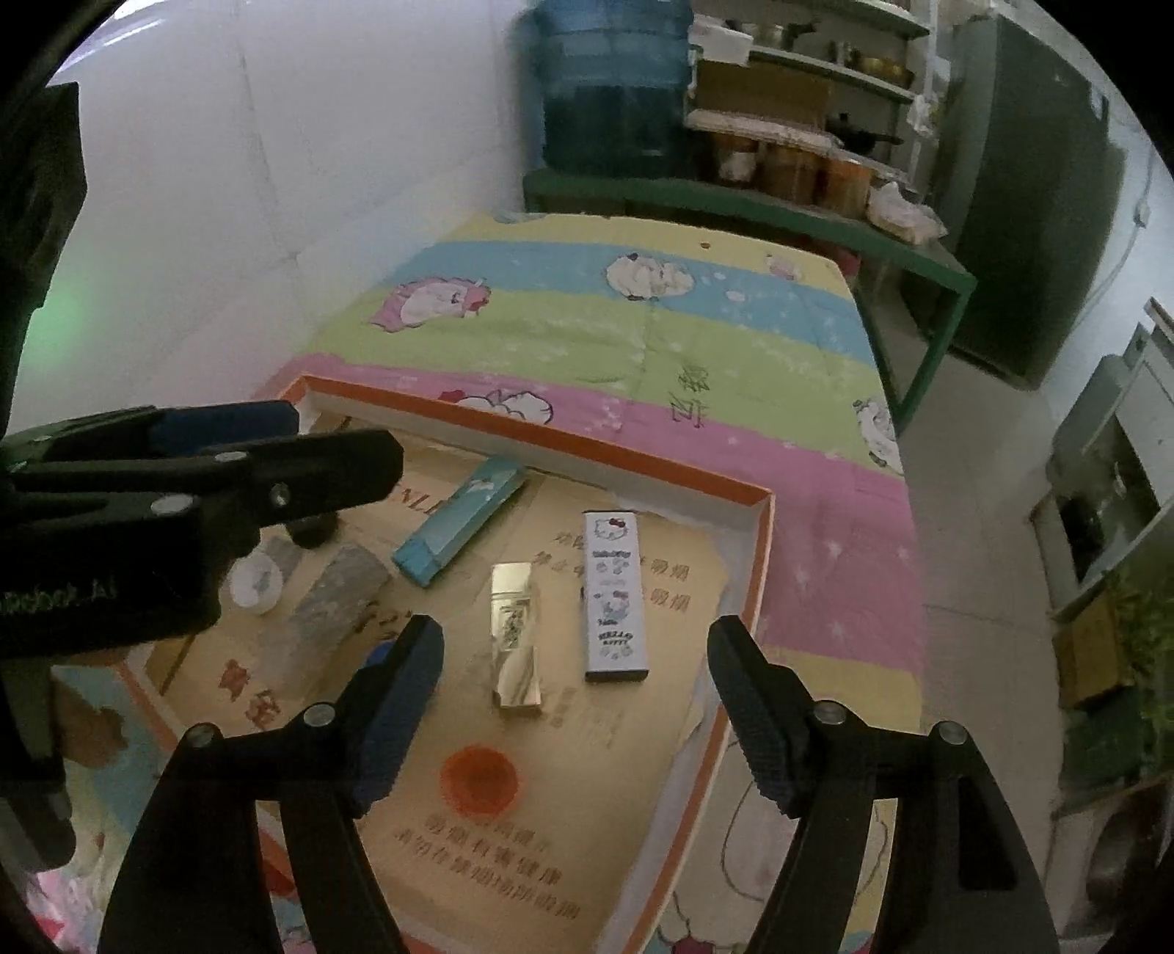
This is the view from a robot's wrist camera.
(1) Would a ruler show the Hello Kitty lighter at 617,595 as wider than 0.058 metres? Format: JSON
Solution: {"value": false}
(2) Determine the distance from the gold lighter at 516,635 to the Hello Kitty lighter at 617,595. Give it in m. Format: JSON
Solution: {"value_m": 0.045}
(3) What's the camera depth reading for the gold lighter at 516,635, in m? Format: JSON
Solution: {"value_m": 0.166}
